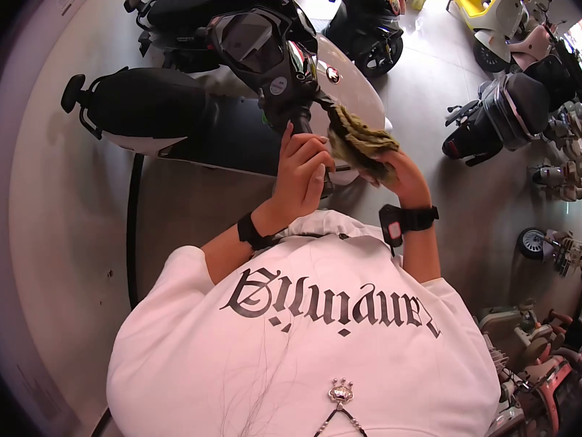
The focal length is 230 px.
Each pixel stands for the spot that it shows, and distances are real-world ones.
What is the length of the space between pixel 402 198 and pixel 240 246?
265 millimetres

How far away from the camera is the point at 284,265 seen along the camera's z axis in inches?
8.94

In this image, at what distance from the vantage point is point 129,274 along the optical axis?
1.583 metres

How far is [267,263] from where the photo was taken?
9.12 inches

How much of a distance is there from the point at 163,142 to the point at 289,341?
1.239 metres

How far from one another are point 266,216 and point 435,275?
1.002 feet

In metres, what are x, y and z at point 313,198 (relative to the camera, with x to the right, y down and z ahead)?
(0.028, -0.025, 0.278)

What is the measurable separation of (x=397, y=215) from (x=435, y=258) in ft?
0.352

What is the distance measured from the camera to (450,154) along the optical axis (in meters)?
0.985

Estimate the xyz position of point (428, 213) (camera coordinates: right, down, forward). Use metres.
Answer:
(0.223, -0.007, 0.316)

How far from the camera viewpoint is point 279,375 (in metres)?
0.137

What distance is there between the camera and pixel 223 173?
1.278 metres

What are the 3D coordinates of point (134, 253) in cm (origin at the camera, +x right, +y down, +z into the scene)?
(-139.8, 32.9, 163.2)

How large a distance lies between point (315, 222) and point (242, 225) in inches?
6.20

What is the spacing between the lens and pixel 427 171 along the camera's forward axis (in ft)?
4.266

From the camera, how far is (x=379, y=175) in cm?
32.1

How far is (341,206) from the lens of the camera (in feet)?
4.458

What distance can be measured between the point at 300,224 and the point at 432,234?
253 mm
